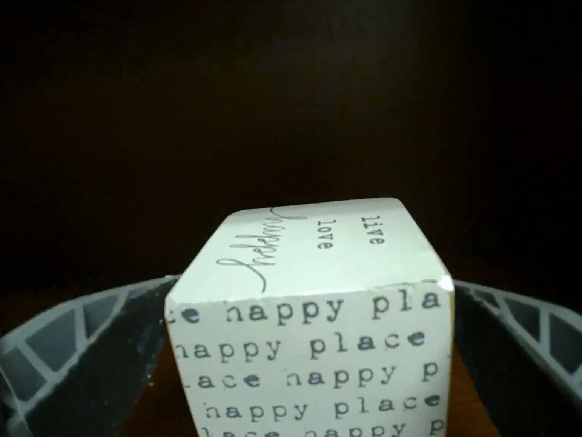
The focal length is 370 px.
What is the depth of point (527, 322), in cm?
7.8
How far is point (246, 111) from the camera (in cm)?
28.4
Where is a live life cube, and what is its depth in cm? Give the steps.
Position in the image: (310, 314)
Edges: (175, 359), (452, 336)
Apparent size = √((452 - 175)² + (359 - 336)²) = 278 px
Physical size ≈ 7.3 cm
Distance = focal length × physical size / apparent size = 370 × 7.3 / 278 = 9.7 cm
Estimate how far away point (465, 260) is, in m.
0.300
